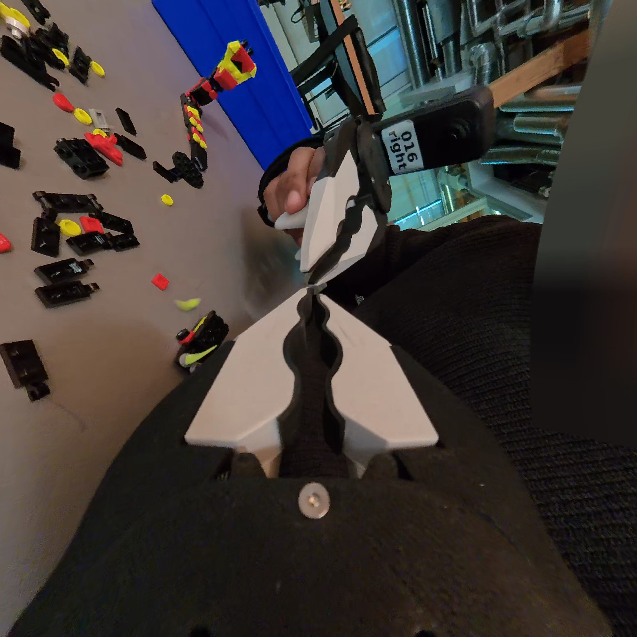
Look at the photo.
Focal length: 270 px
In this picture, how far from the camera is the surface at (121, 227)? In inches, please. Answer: Approx. 6.1 inches
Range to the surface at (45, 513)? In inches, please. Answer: Approx. 3.4 inches
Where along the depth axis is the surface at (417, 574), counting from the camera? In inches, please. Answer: Approx. 1.6 inches
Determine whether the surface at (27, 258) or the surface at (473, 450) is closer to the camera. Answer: The surface at (473, 450)
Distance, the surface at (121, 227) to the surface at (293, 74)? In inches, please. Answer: Approx. 67.0 inches
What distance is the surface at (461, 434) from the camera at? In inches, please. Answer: Approx. 2.6 inches
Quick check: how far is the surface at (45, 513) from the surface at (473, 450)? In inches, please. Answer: Approx. 5.2 inches
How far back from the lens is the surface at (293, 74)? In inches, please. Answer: Approx. 53.7 inches
